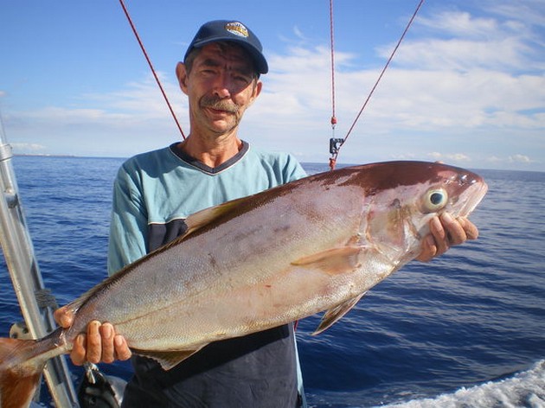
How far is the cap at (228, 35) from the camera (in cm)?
119.5
